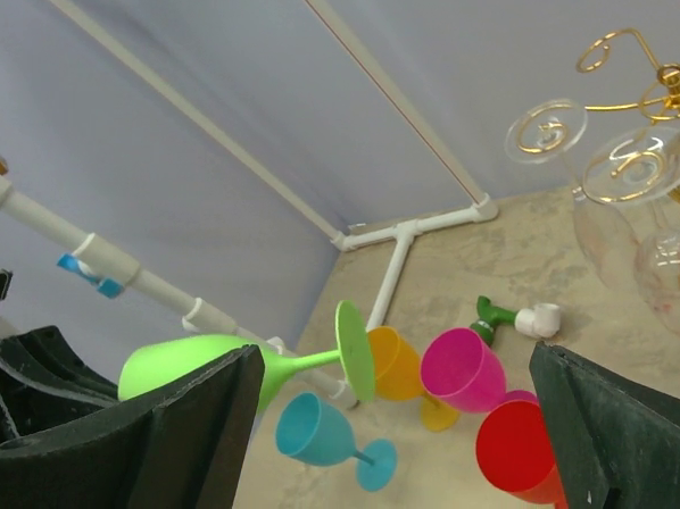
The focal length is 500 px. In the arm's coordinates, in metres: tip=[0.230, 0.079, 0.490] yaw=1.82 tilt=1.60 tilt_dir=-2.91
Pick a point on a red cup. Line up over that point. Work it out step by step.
Red cup: pixel (514, 451)
Where the gripper would land: below the image
Offset right in the image: about -0.125 m
Offset up in the image: about 0.112 m
Image right, in the arm's axes = (cos(yaw), sin(yaw)) = (cos(1.82), sin(1.82)) = (-0.247, 0.969)
Image up, in the arm's axes = (-sin(yaw), cos(yaw)) = (-0.969, -0.247)
Move = offset right * image right + offset up * image up = -0.125 * (-0.247, 0.969) + 0.112 * (-0.969, -0.247) = (-0.078, -0.149) m
Target = tip + move = (0.230, 0.079) + (-0.078, -0.149) = (0.152, -0.070) m
Length of the move = sqrt((-0.078)^2 + (-0.149)^2) = 0.168 m
Lined up before the move (within 0.02 m)? 0.168 >= 0.02, so no
